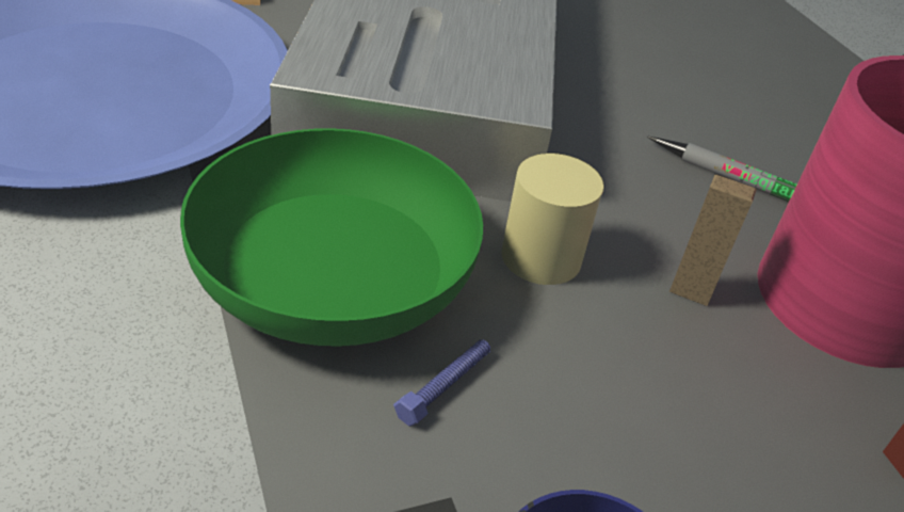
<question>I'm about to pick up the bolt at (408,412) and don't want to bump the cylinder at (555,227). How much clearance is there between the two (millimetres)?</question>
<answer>45</answer>
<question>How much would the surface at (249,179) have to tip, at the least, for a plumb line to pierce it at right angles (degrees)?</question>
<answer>60</answer>
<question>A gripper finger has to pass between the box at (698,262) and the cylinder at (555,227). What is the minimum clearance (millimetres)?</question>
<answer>37</answer>
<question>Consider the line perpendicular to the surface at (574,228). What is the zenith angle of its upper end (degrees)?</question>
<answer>90</answer>
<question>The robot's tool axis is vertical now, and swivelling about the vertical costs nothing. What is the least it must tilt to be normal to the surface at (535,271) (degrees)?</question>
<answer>90</answer>
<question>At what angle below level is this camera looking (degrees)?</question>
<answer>41</answer>
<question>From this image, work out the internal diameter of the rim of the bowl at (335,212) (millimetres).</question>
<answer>108</answer>
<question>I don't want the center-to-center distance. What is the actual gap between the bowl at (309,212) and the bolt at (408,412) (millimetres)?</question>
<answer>16</answer>
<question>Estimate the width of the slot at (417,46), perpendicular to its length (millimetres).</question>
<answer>15</answer>
